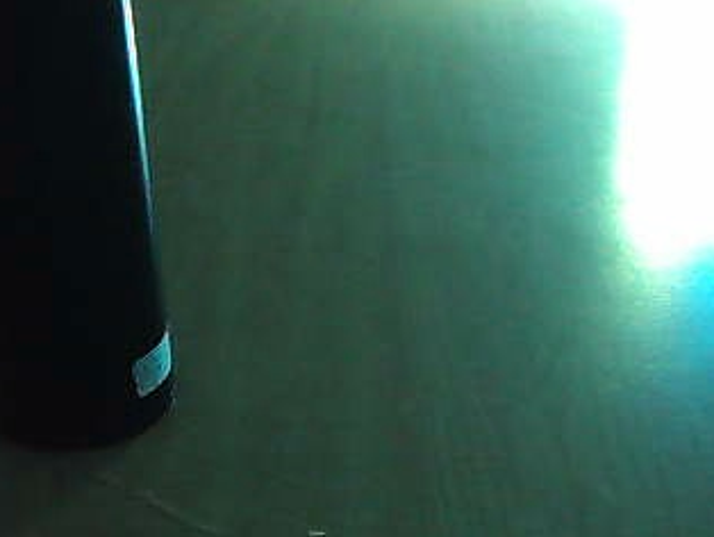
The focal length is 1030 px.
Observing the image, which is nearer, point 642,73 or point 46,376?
point 46,376

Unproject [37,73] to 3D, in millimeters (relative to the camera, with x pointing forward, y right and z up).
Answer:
(294, -86, 52)

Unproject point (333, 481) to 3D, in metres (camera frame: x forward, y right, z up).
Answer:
(0.335, -0.008, -0.070)

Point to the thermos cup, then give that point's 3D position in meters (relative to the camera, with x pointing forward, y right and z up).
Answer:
[42,158], at (0.306, -0.089, 0.031)

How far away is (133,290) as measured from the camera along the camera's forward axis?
1.125ft

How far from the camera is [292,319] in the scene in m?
0.44

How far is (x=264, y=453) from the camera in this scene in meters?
0.35

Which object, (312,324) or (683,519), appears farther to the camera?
(312,324)

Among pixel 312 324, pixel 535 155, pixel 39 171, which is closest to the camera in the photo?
pixel 39 171

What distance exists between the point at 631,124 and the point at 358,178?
0.19 m

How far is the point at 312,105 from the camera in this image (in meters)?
0.70

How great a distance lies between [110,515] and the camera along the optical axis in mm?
325

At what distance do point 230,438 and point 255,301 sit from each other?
10.3 centimetres

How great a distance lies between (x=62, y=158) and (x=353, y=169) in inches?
11.74

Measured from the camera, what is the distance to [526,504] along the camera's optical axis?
31.9cm

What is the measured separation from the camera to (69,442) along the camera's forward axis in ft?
1.16

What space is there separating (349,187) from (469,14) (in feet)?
1.37

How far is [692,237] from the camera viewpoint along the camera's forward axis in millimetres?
495
